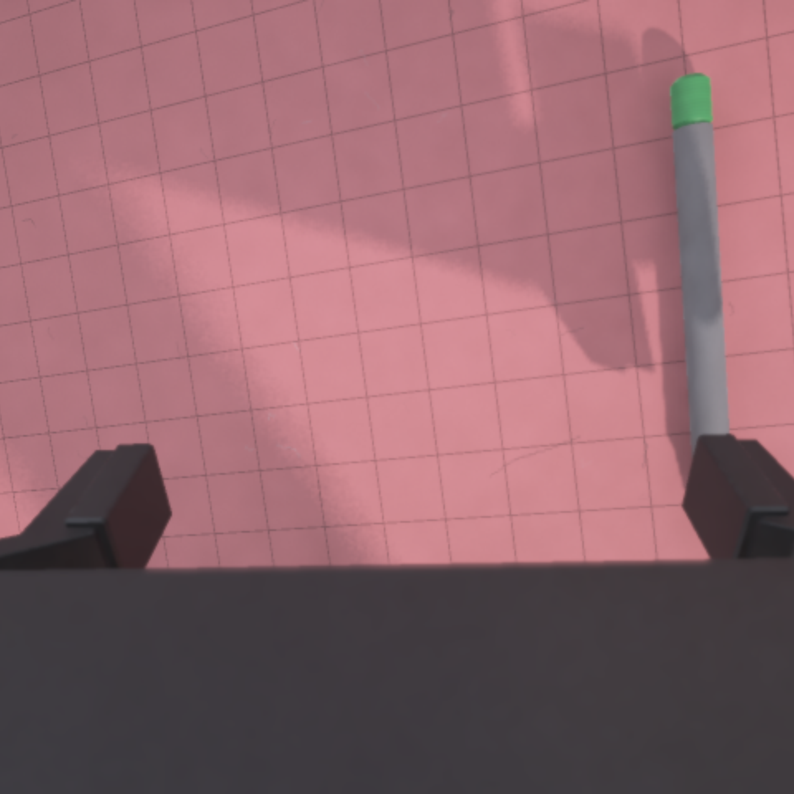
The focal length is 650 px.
- the pen at pixel (700, 255) horizontal side vs hand: right
- sideways alignment to point (262, 371) (cm; count right as positive): -4
- point (176, 224) offset from gripper (L/R) (cm; count right as positive): -6
- point (303, 339) lateral offset from jaws (cm; count right as positive): -3
- fingertip plane to the pen at pixel (700, 255) (cm): 3
- depth to point (176, 224) (cm): 16
